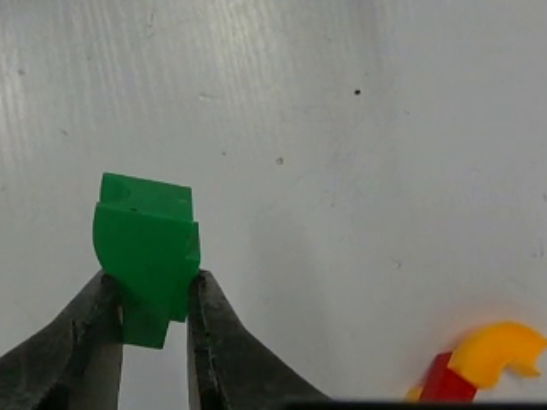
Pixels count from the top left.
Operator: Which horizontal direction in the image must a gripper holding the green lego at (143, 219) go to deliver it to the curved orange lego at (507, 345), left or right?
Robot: Right
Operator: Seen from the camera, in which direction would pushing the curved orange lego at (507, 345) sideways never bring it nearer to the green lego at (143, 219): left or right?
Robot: Right
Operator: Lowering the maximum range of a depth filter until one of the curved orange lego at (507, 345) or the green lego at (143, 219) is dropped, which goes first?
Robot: The curved orange lego
